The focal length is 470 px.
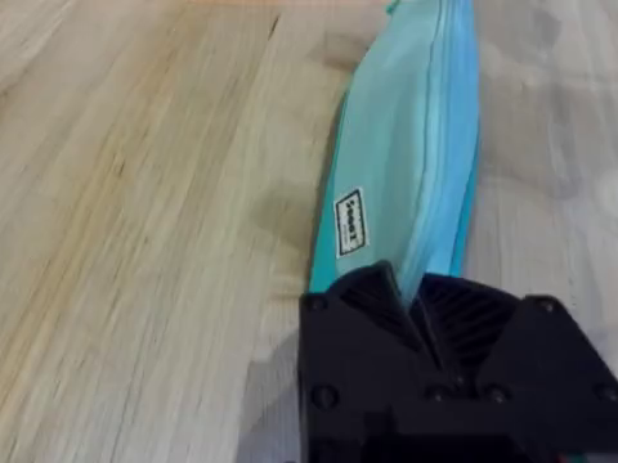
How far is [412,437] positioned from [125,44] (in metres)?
0.322

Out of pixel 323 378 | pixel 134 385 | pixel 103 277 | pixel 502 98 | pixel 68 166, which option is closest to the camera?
pixel 323 378

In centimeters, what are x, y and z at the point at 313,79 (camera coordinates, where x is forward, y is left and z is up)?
(34.3, -0.3, 11.1)

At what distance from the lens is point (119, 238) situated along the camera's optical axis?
0.821ft

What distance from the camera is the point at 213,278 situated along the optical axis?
25.1 cm

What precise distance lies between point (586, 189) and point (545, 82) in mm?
109

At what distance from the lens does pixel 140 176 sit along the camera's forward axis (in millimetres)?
272

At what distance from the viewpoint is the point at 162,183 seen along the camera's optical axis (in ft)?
0.895

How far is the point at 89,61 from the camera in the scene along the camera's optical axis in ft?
1.007

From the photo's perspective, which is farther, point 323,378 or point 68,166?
point 68,166

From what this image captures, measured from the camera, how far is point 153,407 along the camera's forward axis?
21.3 cm

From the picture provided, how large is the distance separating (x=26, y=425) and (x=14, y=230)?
0.099 m

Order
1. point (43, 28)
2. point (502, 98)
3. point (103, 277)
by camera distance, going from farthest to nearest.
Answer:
point (502, 98) > point (43, 28) > point (103, 277)

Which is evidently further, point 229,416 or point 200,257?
point 200,257

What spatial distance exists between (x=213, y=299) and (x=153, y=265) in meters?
0.037

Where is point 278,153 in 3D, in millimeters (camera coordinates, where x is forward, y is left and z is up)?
(302, 20, 50)

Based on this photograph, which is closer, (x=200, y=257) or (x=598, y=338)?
(x=200, y=257)

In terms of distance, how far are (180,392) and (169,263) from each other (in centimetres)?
6.8

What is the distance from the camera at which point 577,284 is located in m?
0.302

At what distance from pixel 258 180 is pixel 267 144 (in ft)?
0.098

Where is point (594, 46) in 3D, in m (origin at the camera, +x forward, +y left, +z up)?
(0.447, -0.265, 0.172)

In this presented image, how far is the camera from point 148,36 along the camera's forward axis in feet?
1.082

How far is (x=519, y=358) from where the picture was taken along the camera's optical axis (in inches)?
4.42
